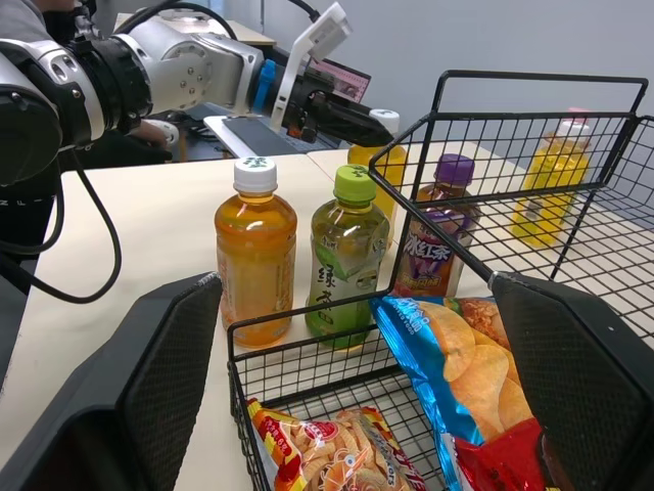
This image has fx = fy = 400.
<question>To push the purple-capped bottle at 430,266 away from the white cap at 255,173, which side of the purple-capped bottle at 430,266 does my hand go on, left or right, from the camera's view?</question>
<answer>left</answer>
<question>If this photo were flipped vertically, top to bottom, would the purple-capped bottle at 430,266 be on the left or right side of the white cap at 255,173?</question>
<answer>right</answer>
